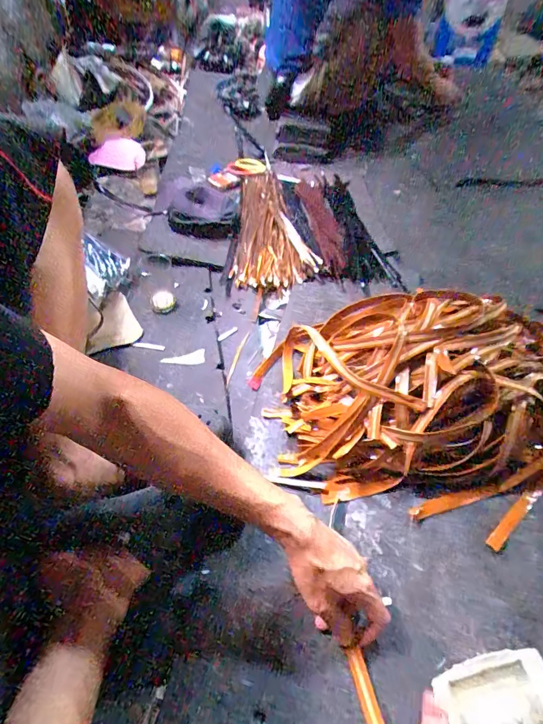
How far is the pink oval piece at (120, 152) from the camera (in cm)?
119.4
